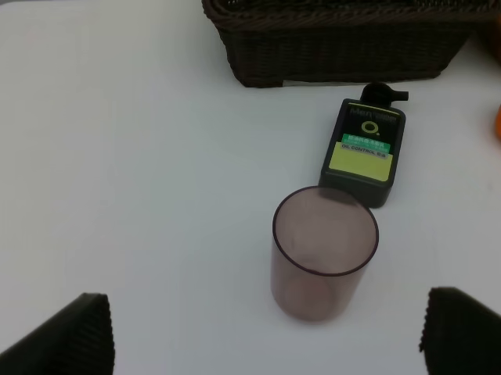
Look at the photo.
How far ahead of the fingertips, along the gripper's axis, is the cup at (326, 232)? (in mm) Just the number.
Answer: 217
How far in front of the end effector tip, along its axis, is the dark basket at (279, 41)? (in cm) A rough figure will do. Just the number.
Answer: 39
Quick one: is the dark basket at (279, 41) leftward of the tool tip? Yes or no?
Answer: No.
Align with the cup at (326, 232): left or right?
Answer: right
